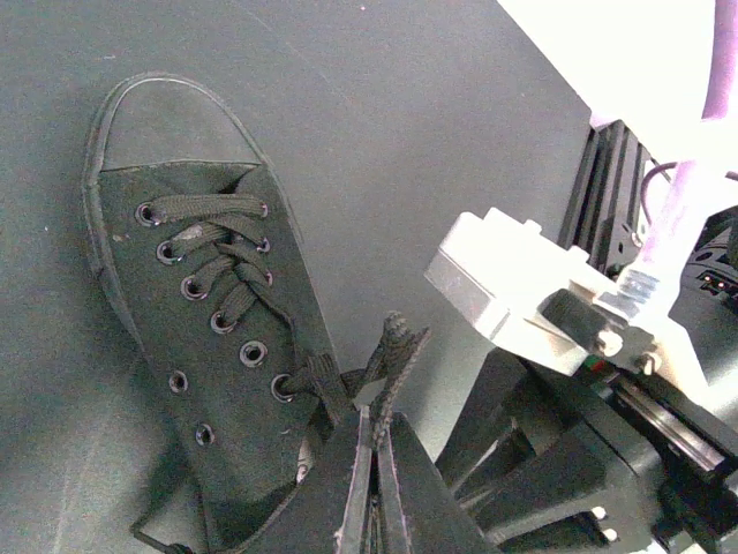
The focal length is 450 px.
The estimated depth of the point at [701, 446] from the camera is 0.127 m.
The estimated depth of the point at [217, 384] from the camera is 0.153 m.
The estimated depth of the point at [272, 240] from the camera is 0.198 m.
